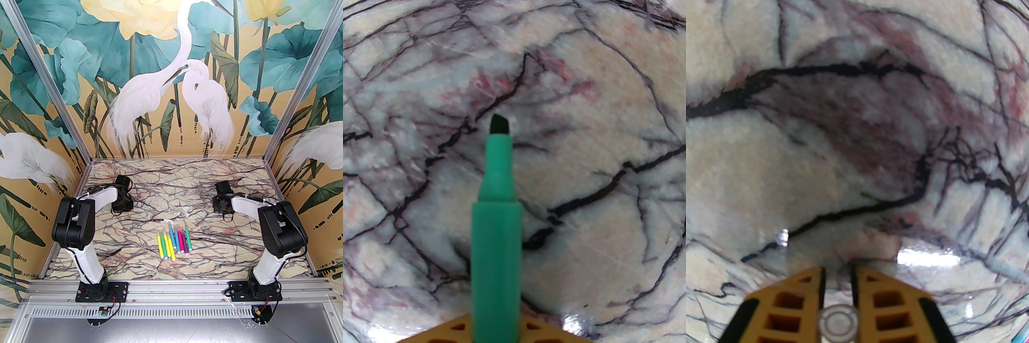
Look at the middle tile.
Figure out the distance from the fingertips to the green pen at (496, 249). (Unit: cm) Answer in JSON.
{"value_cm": 4.2}

